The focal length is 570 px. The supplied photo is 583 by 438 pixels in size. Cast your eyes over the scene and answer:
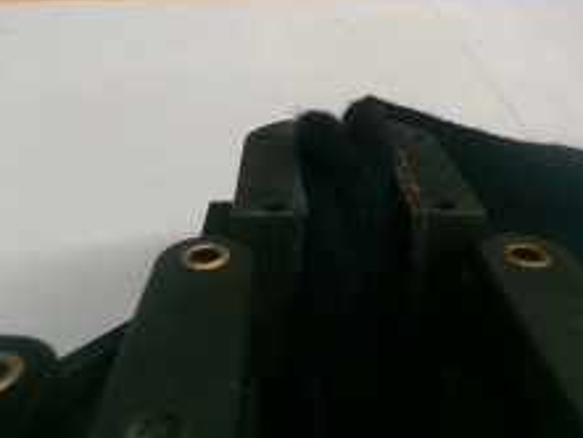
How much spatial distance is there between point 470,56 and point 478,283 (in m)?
0.24

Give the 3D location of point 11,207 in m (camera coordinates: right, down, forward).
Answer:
(-0.095, -0.004, 0.195)

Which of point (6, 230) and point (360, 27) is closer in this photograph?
point (6, 230)

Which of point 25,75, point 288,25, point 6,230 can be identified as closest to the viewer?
point 6,230

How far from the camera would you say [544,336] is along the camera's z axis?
60 mm

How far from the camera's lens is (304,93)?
252 mm

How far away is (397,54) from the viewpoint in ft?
0.92

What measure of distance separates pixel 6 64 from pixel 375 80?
0.16 m

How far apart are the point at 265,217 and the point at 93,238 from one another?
0.414 feet

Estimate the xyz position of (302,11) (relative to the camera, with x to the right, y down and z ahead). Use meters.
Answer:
(0.005, -0.105, 0.288)

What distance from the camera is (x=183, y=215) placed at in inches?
8.06

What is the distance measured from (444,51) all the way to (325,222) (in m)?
0.23

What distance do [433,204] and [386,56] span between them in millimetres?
209

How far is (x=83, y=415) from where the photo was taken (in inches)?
2.71

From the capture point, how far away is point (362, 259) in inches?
3.55

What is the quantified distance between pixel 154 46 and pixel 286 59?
5.9 cm

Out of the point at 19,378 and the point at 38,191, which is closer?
the point at 19,378

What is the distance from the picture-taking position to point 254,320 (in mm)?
68

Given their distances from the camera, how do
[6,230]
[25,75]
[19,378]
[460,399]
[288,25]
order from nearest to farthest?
1. [19,378]
2. [460,399]
3. [6,230]
4. [25,75]
5. [288,25]

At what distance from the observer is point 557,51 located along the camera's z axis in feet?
1.01

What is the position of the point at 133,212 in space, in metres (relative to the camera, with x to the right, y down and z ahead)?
(-0.055, -0.002, 0.202)

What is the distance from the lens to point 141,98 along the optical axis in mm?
233

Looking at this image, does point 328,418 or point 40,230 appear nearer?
point 328,418
